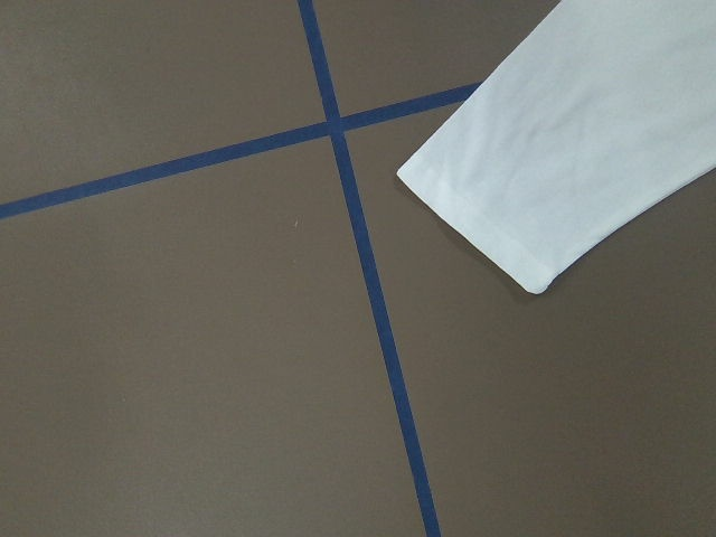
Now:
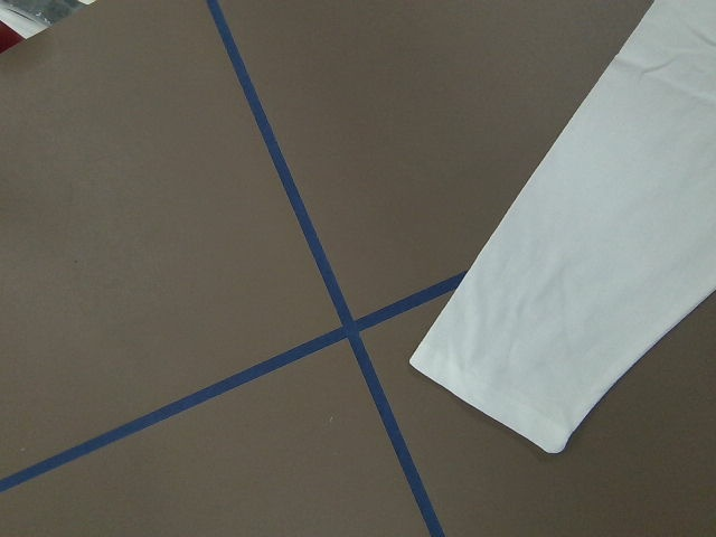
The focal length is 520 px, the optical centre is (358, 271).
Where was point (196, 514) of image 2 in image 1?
[125, 304]
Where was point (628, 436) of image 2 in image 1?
[613, 289]
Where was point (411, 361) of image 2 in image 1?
[398, 173]
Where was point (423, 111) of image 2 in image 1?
out of view
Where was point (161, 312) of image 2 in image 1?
[110, 68]
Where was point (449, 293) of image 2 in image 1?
[456, 104]
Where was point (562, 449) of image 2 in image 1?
[543, 290]
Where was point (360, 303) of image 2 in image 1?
[352, 100]
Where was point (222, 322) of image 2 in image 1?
[183, 92]
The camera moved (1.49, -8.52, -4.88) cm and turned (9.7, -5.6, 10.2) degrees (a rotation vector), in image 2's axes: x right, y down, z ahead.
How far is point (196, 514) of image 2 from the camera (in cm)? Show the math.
In image 1: (125, 304)
Lens distortion: small
Without the rotation = (125, 304) rotated by (-9.7, 5.6, -10.2) degrees = (194, 427)
Disparity in y = 427 - 514 = -87 px
Pixels from centre = 427 - 271 = 156 px
Depth = (focal length * move down - pixels from centre * move ahead) / disparity = (520 * (-8.52) - 156 * (-4.88)) / (-87) = (-4430.4 - (-761.28)) / (-87) = -3669.12 / (-87) = 42.2 cm
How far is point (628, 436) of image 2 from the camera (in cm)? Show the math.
In image 1: (613, 289)
Lens distortion: small
Without the rotation = (613, 289) rotated by (-9.7, 5.6, -10.2) degrees = (690, 328)
Disparity in y = 328 - 436 = -108 px
Pixels from centre = 328 - 271 = 57 px
Depth = (focal length * move down - pixels from centre * move ahead) / disparity = (520 * (-8.52) - 57 * (-4.88)) / (-108) = (-4430.4 - (-278.16)) / (-108) = -4152.24 / (-108) = 38.4 cm
